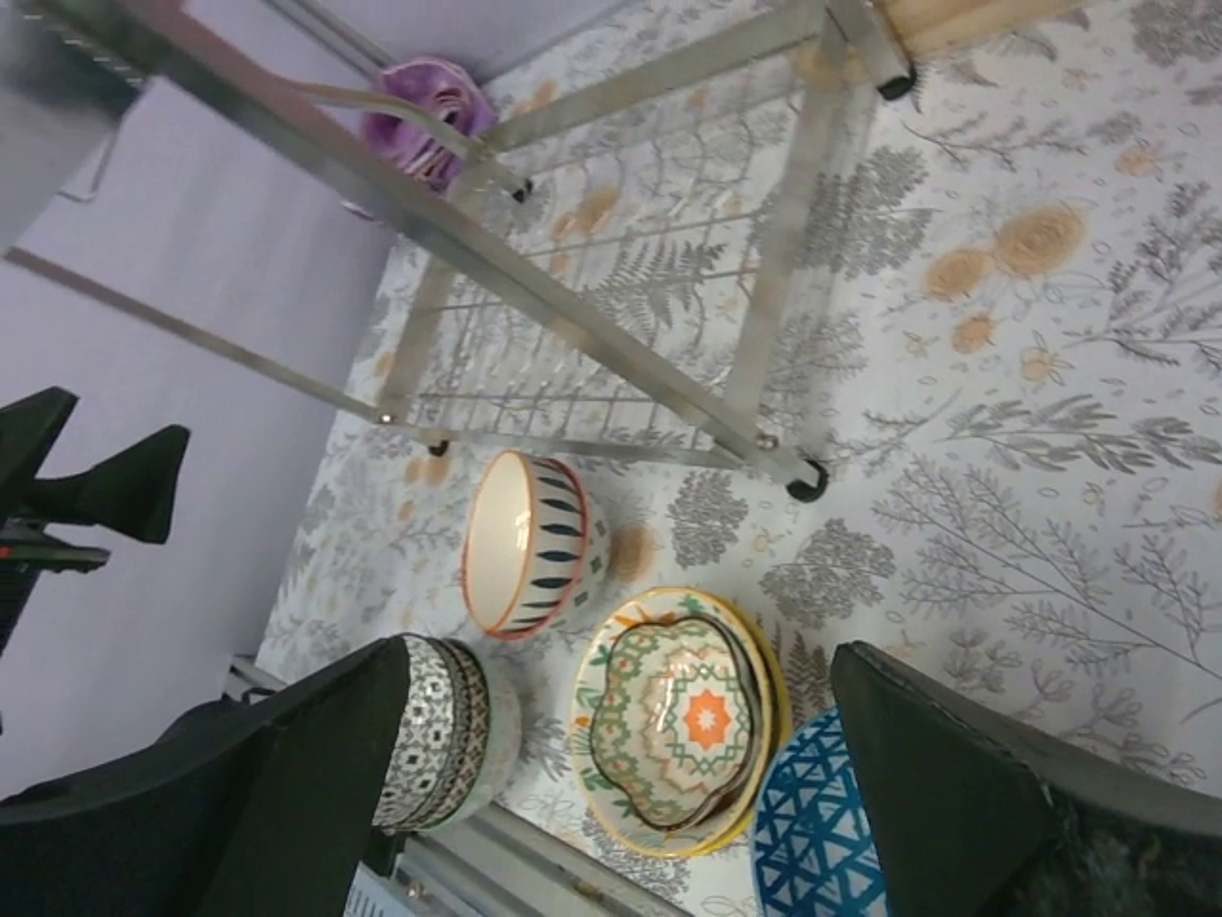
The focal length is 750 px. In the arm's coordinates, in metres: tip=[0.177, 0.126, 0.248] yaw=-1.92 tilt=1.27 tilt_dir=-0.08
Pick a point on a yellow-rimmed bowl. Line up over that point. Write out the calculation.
Yellow-rimmed bowl: pixel (659, 606)
Spot straight below the gripper: (991, 629)
Gap right in the picture ≈ -0.145 m
Gap up in the picture ≈ 0.018 m
Picture right, in the arm's axes = (cos(yaw), sin(yaw)) = (cos(-1.92), sin(-1.92)) = (-0.342, -0.940)
Picture up, in the arm's axes = (-sin(yaw), cos(yaw)) = (0.940, -0.342)
Move = gap right × picture right + gap up × picture up = -0.145 × (-0.342, -0.940) + 0.018 × (0.940, -0.342) = (0.067, 0.130) m
New position = tip + move = (0.177, 0.126) + (0.067, 0.130) = (0.244, 0.256) m
Distance to move = √(0.067² + 0.130²) = 0.146 m
Lined up to begin with (within 0.02 m)? 0.146 ≥ 0.02, so no
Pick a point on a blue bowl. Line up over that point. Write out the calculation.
Blue bowl: pixel (812, 845)
Spot straight below the gripper: (991, 629)
Gap right in the picture ≈ -0.051 m
Gap up in the picture ≈ -0.080 m
Picture right, in the arm's axes = (cos(yaw), sin(yaw)) = (cos(-1.92), sin(-1.92)) = (-0.342, -0.940)
Picture up, in the arm's axes = (-sin(yaw), cos(yaw)) = (0.940, -0.342)
Move = gap right × picture right + gap up × picture up = -0.051 × (-0.342, -0.940) + (-0.080) × (0.940, -0.342) = (-0.058, 0.075) m
New position = tip + move = (0.177, 0.126) + (-0.058, 0.075) = (0.119, 0.201) m
Distance to move = √((-0.058)² + 0.075²) = 0.095 m
Lined up to begin with (within 0.02 m)? 0.095 ≥ 0.02, so no
